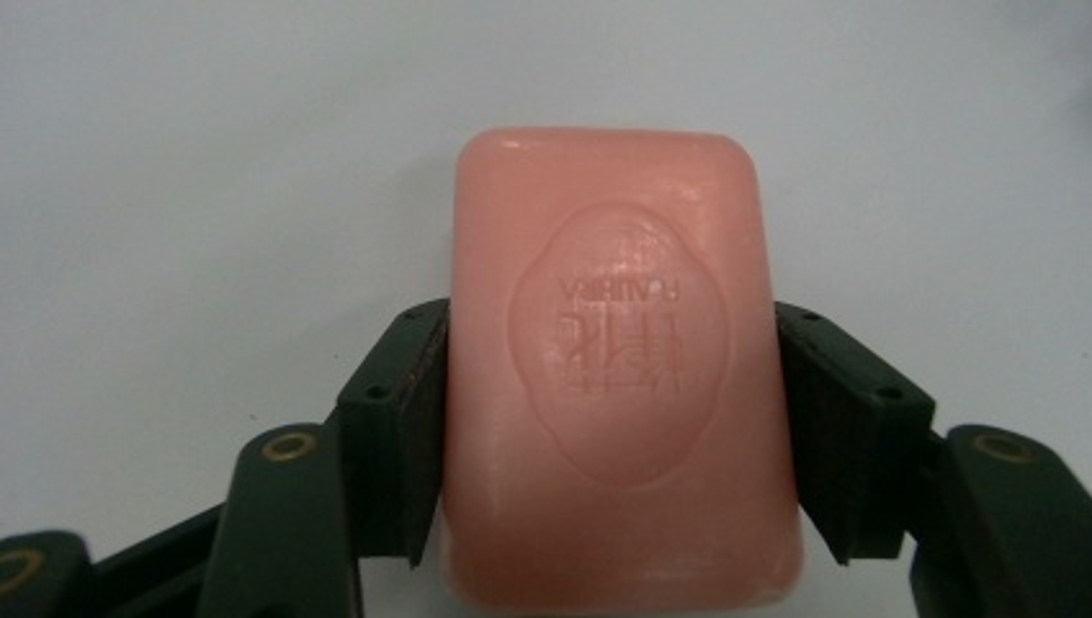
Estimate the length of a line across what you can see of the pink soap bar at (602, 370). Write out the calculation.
Actual span ~ 4.8 cm
Edges: (449, 370), (779, 370)
Span in the image = 779 - 449 = 330 px
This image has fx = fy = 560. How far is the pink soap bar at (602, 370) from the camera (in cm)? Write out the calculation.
Depth = focal length * actual span / span in the image = 560 * 4.8 / 330 = 8.1 cm
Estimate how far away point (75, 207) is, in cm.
11.4
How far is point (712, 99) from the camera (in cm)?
13.3
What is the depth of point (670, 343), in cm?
7.8
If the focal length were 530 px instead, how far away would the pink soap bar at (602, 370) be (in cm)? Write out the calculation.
Depth = focal length * actual span / span in the image = 530 * 4.8 / 330 = 7.7 cm
